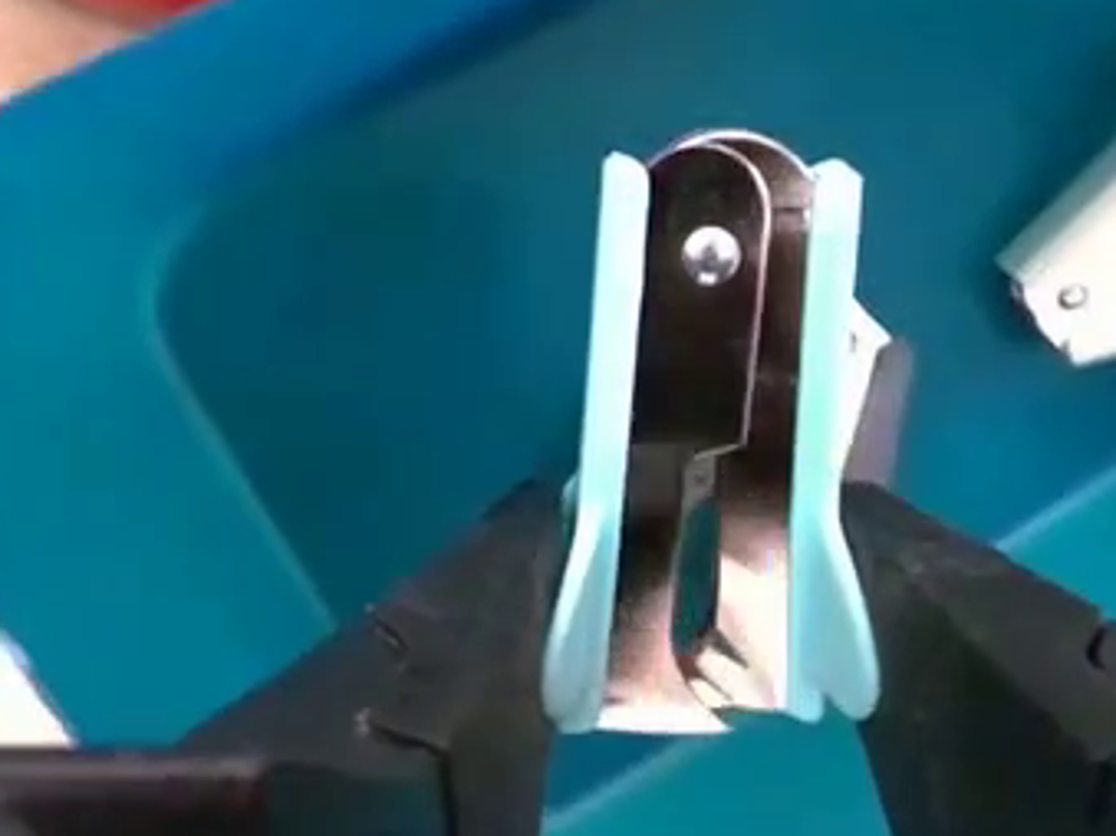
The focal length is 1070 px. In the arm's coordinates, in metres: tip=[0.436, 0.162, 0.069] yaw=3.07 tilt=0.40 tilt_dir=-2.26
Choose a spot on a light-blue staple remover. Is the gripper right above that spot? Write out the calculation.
Light-blue staple remover: pixel (712, 432)
Going straight down, the gripper lands at: (695, 547)
Gap right in the picture ~ -0.003 m
Gap up in the picture ~ 0.013 m
Picture right, in the arm's axes = (cos(yaw), sin(yaw)) = (cos(3.07), sin(3.07)) = (-0.997, 0.072)
Picture up, in the arm's axes = (-sin(yaw), cos(yaw)) = (-0.072, -0.997)
Move = gap right * picture right + gap up * picture up = -0.003 * (-0.997, 0.072) + 0.013 * (-0.072, -0.997) = (0.002, -0.013) m
Goal = tip + move = (0.436, 0.162) + (0.002, -0.013) = (0.438, 0.149) m
Length of the move = sqrt(0.002**2 + (-0.013)**2) = 0.013 m
Lined up (within 0.02 m)? 0.013 < 0.02, so yes
